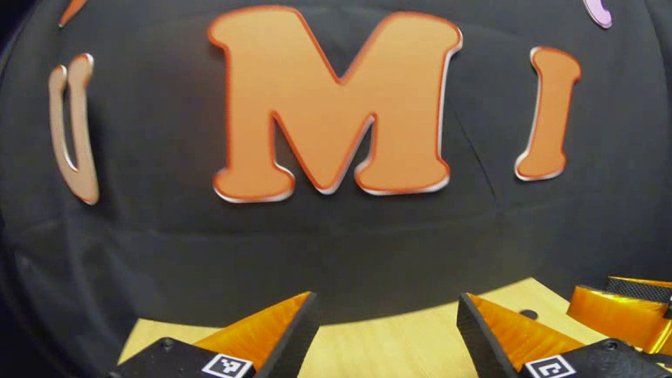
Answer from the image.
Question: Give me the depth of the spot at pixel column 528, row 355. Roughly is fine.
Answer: 62 mm

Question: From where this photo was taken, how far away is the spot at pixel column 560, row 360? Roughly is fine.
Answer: 49 mm

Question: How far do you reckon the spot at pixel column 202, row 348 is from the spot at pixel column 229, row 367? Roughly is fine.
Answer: 17 mm

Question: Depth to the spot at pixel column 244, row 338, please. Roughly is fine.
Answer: 100 mm

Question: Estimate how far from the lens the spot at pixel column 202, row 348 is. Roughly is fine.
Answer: 79 mm

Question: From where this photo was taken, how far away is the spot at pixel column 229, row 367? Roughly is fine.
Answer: 70 mm

